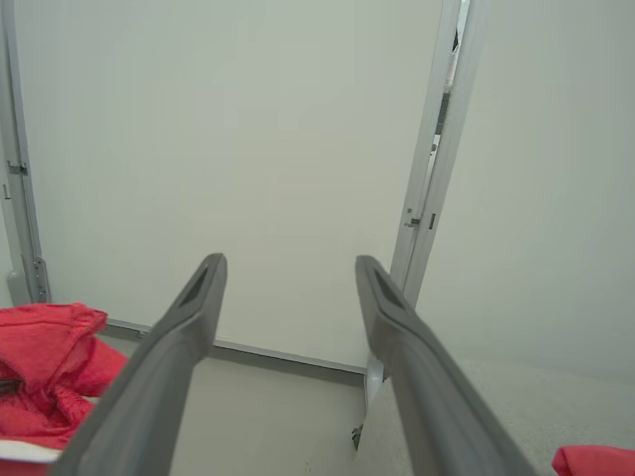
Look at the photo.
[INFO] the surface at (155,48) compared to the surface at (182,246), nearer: surface at (155,48)
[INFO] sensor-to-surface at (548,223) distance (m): 0.71
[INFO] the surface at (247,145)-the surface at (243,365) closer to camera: surface at (247,145)
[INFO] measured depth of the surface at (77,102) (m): 0.69
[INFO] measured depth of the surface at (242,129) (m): 0.69
